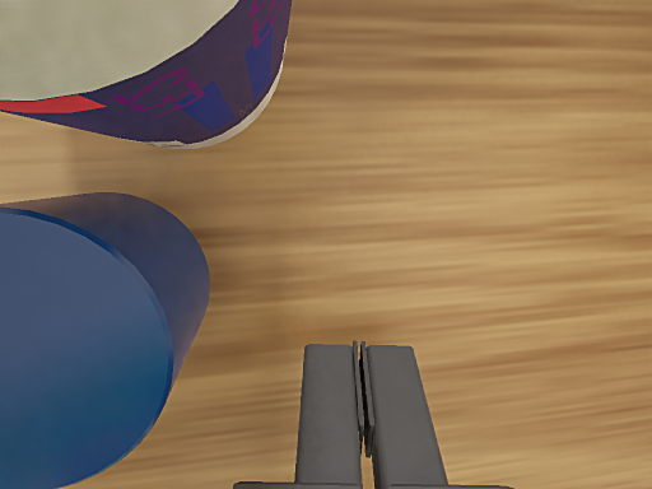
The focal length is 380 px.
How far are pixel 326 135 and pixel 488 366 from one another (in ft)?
0.299

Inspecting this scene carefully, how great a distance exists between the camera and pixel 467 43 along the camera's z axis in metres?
0.107

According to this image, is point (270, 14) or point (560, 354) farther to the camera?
point (560, 354)

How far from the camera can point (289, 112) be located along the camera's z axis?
104 millimetres

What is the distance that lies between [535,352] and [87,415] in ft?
0.421

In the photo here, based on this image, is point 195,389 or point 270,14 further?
point 195,389

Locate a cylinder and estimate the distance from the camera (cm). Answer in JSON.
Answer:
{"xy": [89, 330], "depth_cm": 6.3}

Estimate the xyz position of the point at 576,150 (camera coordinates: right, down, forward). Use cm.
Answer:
(7.7, -2.9, 11.8)

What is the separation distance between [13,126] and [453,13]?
11.8 cm

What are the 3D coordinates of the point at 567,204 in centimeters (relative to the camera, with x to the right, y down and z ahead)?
(7.6, -1.3, 12.1)

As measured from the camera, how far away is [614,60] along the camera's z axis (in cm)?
11.4

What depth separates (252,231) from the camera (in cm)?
10.8

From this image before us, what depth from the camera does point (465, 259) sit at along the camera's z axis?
119mm

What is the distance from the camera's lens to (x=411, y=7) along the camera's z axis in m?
0.103

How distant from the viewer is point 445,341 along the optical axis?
0.124 m

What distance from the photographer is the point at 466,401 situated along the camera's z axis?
0.129 m

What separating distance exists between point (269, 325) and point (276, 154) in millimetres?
49
